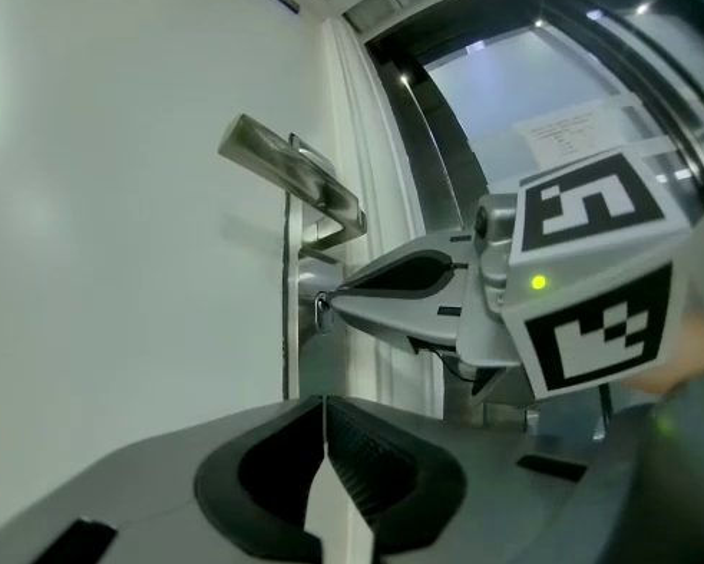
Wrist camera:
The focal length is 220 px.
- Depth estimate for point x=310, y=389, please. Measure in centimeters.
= 16.0
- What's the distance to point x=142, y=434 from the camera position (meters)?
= 0.066
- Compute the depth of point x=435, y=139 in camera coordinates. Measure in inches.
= 25.9
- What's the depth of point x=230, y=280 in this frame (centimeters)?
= 13.4
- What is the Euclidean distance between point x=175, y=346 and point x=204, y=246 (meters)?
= 0.067
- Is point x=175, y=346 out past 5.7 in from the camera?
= Nope.
